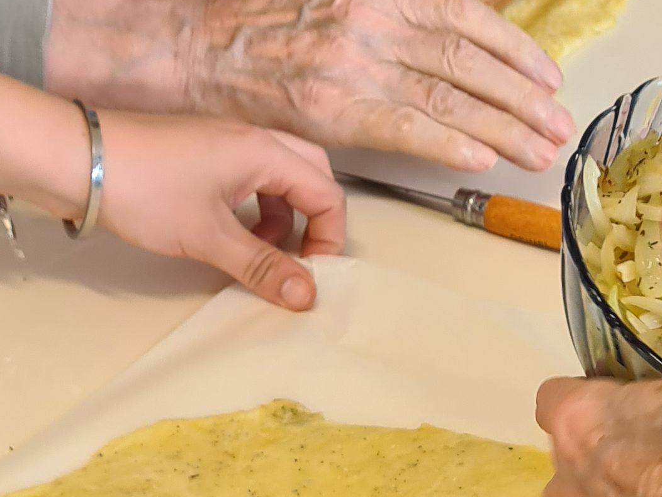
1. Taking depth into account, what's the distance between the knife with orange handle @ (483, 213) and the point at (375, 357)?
The distance is about 113 mm.
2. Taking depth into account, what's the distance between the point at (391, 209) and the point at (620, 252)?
The distance is about 221 mm.
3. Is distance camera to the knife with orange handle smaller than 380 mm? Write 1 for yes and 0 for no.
0
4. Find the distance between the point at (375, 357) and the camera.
That's 701 mm.
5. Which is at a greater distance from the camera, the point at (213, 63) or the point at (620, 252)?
That would be the point at (213, 63).
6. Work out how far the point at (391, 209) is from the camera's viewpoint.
About 804 mm.
